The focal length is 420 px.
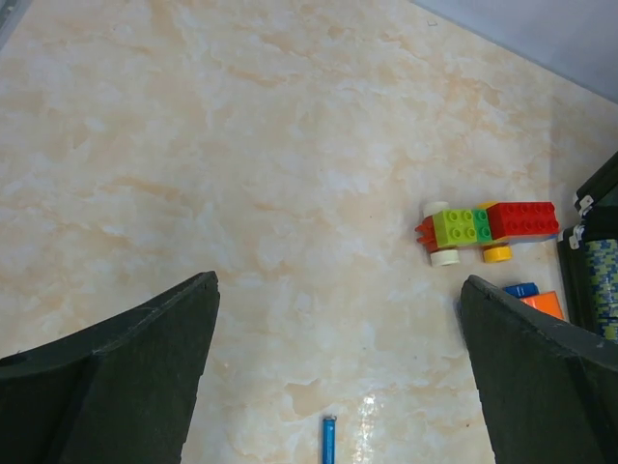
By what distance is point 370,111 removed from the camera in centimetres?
44.1

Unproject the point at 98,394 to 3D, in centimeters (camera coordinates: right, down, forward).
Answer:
(-3.9, 3.0, 8.0)

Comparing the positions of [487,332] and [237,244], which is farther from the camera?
[237,244]

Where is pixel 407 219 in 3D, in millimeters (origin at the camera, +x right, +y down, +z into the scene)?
(101, -12, 418)

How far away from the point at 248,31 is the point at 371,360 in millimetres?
345

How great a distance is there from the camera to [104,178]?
0.35 meters

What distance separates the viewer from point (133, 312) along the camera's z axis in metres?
0.11

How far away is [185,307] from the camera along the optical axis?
0.12 m

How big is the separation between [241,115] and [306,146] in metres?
0.07

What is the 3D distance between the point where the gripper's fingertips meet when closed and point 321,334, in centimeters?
22.8

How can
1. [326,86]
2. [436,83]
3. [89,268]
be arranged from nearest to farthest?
[89,268]
[326,86]
[436,83]

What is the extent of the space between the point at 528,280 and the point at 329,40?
13.35 inches

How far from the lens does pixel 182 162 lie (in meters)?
0.38

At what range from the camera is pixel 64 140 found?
35.5 centimetres

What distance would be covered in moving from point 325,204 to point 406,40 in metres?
0.23

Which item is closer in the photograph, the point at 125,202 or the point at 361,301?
the point at 125,202

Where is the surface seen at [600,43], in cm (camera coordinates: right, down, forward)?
(36.8, -23.9, 49.9)

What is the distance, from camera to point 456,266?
1.372 ft

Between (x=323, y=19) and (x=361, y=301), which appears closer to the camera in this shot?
(x=361, y=301)

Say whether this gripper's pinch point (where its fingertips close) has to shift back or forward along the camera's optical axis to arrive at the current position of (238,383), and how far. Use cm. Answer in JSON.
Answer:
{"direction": "forward", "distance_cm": 19.1}

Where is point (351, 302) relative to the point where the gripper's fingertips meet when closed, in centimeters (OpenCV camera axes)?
(2.9, 4.5, 23.2)

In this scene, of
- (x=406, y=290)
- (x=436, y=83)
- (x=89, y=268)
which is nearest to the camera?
(x=89, y=268)

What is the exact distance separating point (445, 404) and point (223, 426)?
0.20 metres

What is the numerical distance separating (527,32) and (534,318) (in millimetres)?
546

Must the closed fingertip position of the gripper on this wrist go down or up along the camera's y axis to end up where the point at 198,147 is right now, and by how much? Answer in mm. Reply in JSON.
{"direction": "up", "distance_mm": 95}

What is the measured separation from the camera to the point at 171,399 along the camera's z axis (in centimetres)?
11.2

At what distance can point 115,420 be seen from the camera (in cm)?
8.5
